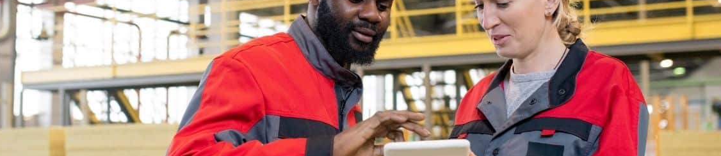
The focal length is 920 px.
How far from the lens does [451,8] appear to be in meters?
11.5

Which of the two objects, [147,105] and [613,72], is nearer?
[613,72]

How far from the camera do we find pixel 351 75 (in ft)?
8.11

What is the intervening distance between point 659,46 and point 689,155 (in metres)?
1.24

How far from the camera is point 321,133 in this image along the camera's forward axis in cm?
231

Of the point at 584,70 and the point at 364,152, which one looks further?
the point at 584,70

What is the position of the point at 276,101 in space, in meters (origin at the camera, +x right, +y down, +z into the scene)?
(-0.20, 0.06, 2.23)

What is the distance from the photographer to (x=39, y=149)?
523 inches

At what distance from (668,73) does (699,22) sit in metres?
30.6

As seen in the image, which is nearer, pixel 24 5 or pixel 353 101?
pixel 353 101

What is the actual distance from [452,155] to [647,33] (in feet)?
30.0

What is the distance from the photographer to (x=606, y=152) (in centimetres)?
220

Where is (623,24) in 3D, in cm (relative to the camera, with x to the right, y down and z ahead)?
(298, -61, 1060)

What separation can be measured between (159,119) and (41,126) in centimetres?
360

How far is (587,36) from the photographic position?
9.08ft

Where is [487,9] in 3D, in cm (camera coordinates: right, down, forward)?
(34, -18, 246)

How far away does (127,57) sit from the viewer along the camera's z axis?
2942 cm

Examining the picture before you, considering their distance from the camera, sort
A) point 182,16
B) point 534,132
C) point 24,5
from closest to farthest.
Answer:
point 534,132 < point 24,5 < point 182,16

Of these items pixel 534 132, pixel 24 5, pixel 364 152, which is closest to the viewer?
pixel 364 152

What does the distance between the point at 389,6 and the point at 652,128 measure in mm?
8537

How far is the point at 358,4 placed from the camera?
7.98 ft

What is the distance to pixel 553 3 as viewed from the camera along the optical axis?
249 centimetres

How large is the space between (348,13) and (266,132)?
0.40 m
